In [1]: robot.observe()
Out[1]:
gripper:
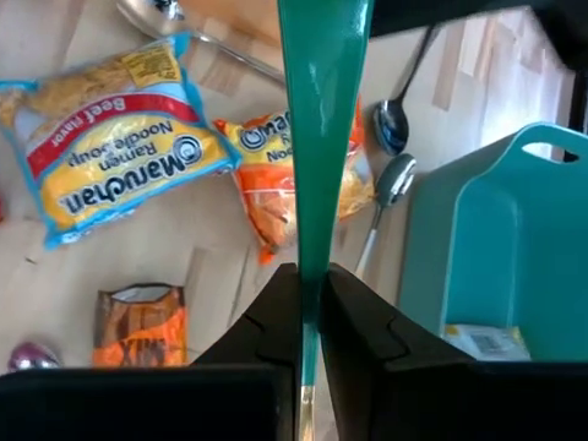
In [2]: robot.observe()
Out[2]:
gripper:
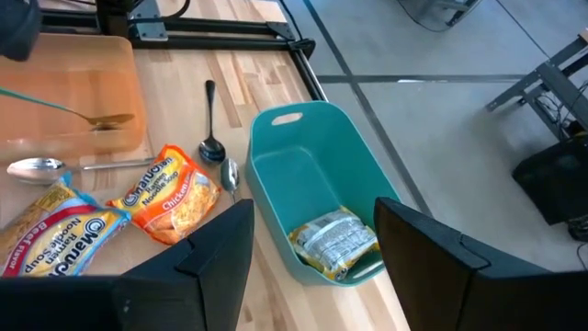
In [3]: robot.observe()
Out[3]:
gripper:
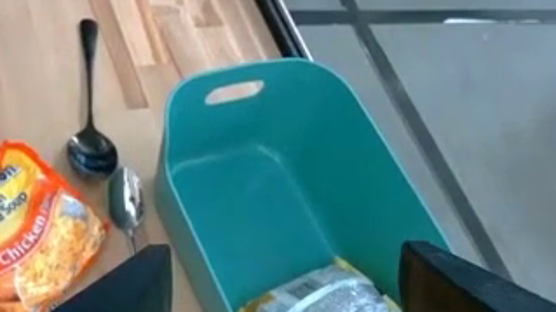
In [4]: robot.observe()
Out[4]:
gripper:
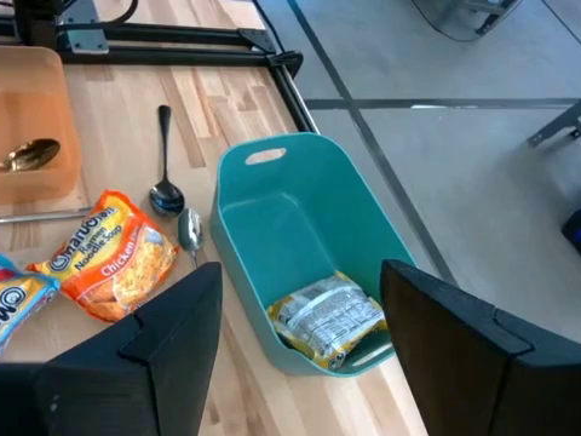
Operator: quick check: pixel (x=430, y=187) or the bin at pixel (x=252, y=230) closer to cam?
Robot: It's the bin at pixel (x=252, y=230).
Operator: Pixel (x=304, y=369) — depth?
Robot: The camera is 41.9 centimeters from pixel (x=304, y=369).
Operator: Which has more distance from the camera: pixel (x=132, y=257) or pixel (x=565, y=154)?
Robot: My answer is pixel (x=565, y=154).
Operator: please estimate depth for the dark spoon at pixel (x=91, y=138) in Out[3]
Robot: Around 50.7 centimeters.
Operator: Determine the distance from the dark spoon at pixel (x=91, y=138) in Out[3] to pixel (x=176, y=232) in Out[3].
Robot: My estimate is 12.3 centimeters.
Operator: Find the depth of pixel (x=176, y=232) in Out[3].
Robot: 46.9 centimeters or so.
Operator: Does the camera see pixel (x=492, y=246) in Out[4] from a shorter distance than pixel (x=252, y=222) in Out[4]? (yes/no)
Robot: No.
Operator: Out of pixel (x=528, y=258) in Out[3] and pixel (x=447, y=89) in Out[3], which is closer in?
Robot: Pixel (x=528, y=258) in Out[3] is closer to the camera.
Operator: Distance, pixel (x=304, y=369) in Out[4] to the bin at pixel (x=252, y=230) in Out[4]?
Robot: approx 19.9 centimeters
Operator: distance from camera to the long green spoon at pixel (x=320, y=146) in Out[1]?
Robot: About 8.5 centimeters from the camera.
